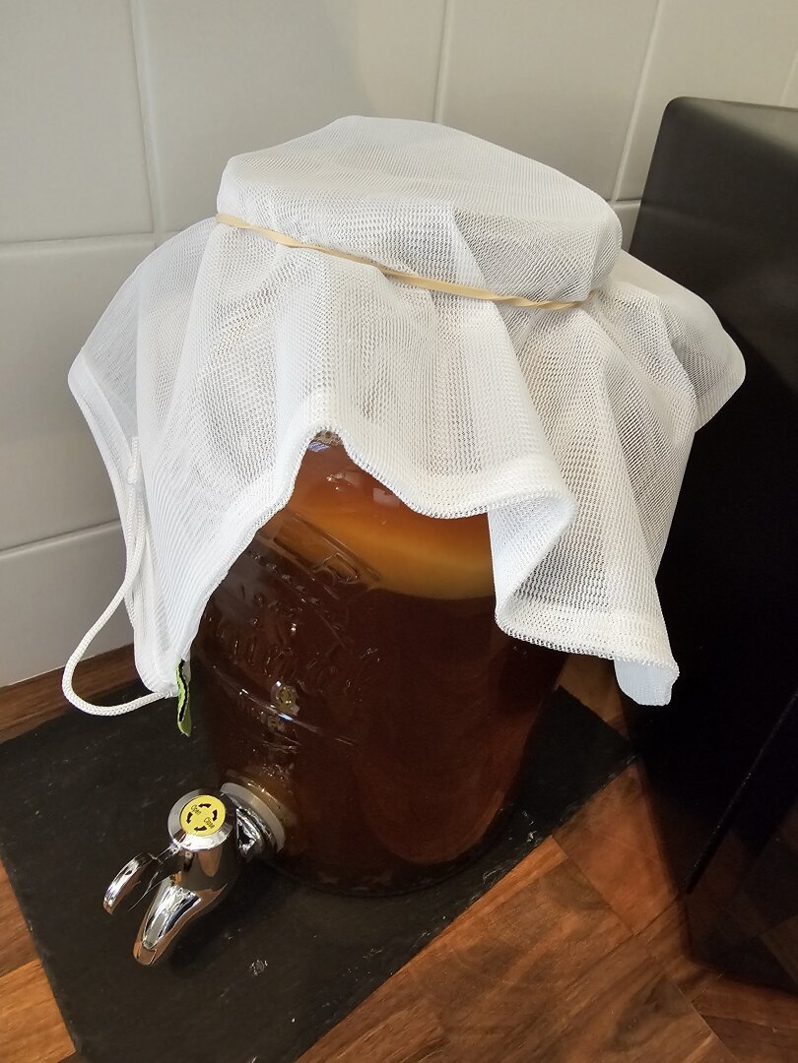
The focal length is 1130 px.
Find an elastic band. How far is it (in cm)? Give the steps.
Pixel: (408, 278)
Endpoints: (220, 223), (583, 303)
Apparent size = √((583 - 220)² + (303 - 223)²) = 372 px
Real size ≈ 12.7 cm
Distance from the camera = focal length × real size / apparent size = 1130 × 12.7 / 372 = 38.6 cm
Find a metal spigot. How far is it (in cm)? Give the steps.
Pixel: (195, 863)
Endpoints: (133, 955), (258, 797)
Apparent size = √((258 - 133)² + (955 - 797)²) = 201 px
Real size ≈ 8.4 cm
Distance from the camera = focal length × real size / apparent size = 1130 × 8.4 / 201 = 47.2 cm
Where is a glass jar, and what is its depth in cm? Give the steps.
Pixel: (367, 681)
Endpoints: (316, 442), (415, 886)
Apparent size = √((415 - 316)² + (886 - 442)²) = 455 px
Real size ≈ 18.1 cm
Distance from the camera = focal length × real size / apparent size = 1130 × 18.1 / 455 = 45.0 cm
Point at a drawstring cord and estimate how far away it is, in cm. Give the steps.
Pixel: (116, 600)
Endpoints: (95, 716), (137, 439)
Apparent size = √((137 - 95)² + (716 - 439)²) = 280 px
Real size ≈ 11.4 cm
Distance from the camera = focal length × real size / apparent size = 1130 × 11.4 / 280 = 46.0 cm
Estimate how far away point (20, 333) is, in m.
0.491
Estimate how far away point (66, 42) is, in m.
0.439
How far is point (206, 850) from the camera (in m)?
0.462
